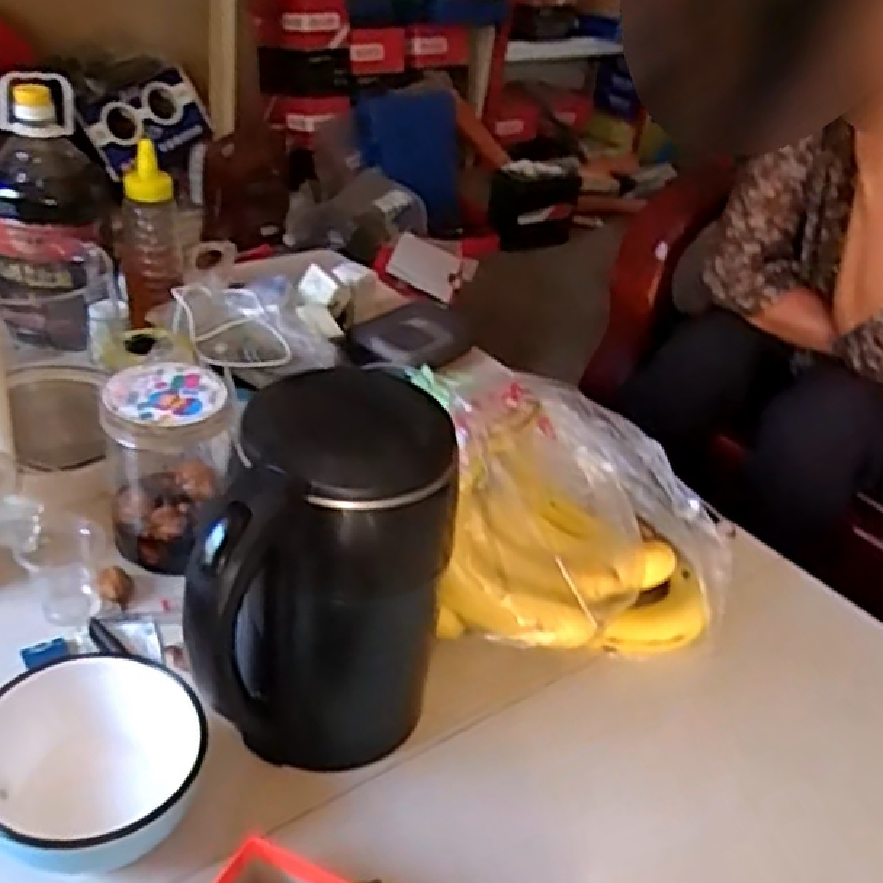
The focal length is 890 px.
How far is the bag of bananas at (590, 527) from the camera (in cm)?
72.8
